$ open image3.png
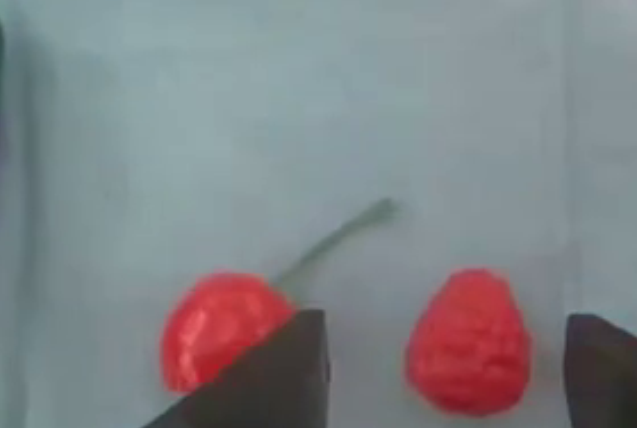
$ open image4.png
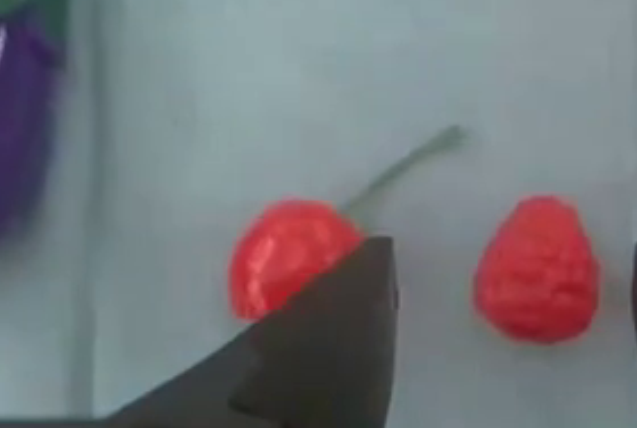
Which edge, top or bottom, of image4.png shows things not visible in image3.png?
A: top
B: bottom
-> B: bottom
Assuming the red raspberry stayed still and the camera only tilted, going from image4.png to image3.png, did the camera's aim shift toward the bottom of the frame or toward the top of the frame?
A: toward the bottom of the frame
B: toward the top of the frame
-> B: toward the top of the frame
